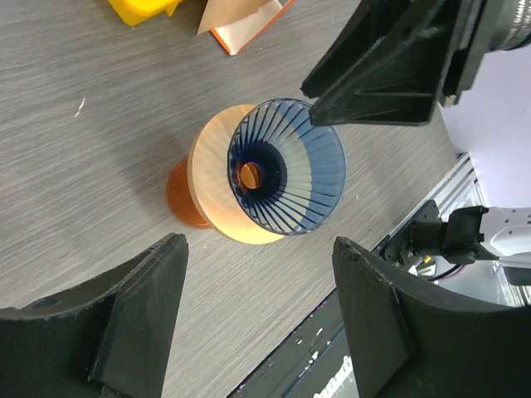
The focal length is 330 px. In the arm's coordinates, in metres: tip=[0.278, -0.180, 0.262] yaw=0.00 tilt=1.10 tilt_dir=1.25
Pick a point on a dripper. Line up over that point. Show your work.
Dripper: pixel (259, 239)
Going straight down, the gripper lands at: (140, 242)
Offset right in the picture ≈ 0.067 m
Offset up in the picture ≈ 0.002 m
Picture right, in the arm's axes = (cos(yaw), sin(yaw)) = (cos(0.00), sin(0.00)) = (1.000, 0.000)
Picture up, in the arm's axes = (-sin(yaw), cos(yaw)) = (0.000, 1.000)
Move = offset right * picture right + offset up * picture up = 0.067 * (1.000, 0.000) + 0.002 * (0.000, 1.000) = (0.067, 0.002) m
Target = tip + move = (0.278, -0.180) + (0.067, 0.002) = (0.345, -0.178) m
Length of the move = sqrt(0.067^2 + 0.002^2) = 0.067 m
Lined up to begin with (within 0.02 m)? 0.067 >= 0.02, so no
